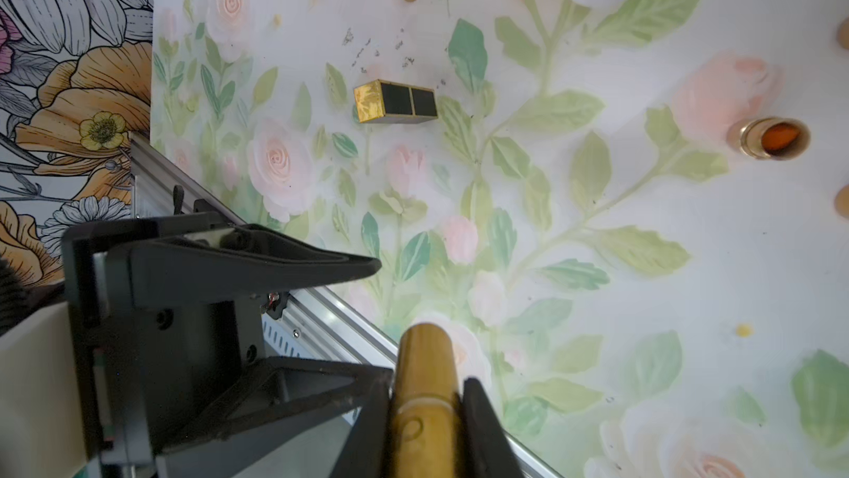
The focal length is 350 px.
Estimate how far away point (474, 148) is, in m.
0.283
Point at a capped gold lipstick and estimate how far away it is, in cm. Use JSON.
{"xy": [423, 354], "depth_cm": 10.3}
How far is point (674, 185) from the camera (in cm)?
22.0
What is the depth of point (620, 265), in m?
0.242
